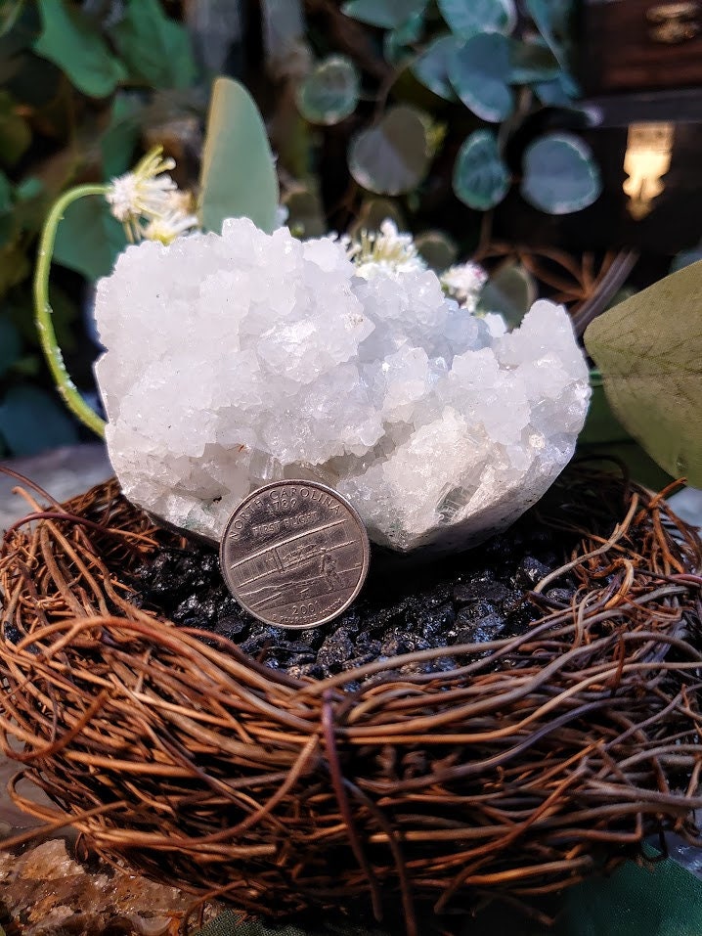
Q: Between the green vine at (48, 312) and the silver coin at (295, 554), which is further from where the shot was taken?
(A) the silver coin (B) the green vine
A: (B) the green vine
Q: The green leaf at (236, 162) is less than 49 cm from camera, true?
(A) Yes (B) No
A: (A) Yes
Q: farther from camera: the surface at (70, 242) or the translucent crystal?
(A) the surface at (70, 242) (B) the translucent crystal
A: (A) the surface at (70, 242)
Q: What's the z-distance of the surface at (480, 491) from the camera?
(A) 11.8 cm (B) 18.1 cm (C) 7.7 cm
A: (B) 18.1 cm
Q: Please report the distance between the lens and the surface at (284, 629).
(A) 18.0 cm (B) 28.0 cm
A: (A) 18.0 cm
